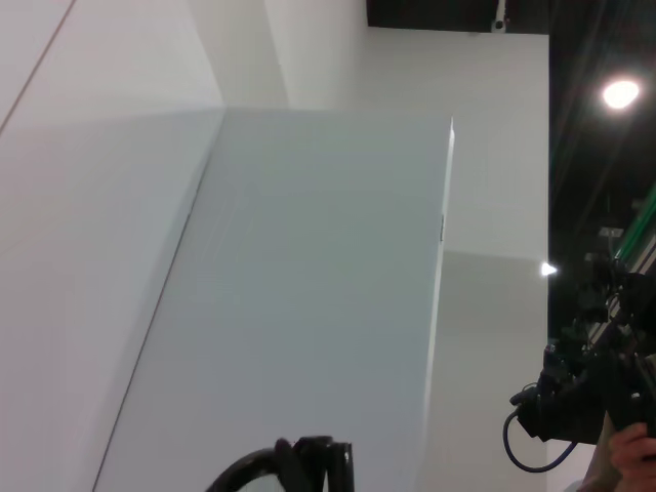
**How much greater is the camera distance to the spot at pixel (648, 47) than to the spot at pixel (137, 419)? Answer in a sentence.**
The spot at pixel (648, 47) sits 2590 mm further back.

**How much greater is the camera distance to the spot at pixel (261, 448) than to the spot at pixel (51, 100)? Answer in a sentence.**
The spot at pixel (261, 448) sits 127 mm further back.

**From the spot at pixel (115, 409), how far is the spot at pixel (51, 100)? Tell me briefly.**
~397 mm

**From where this photo was taken, how far away is the spot at pixel (161, 297)? Tell me briefly.**
Somewhere near 903 mm.

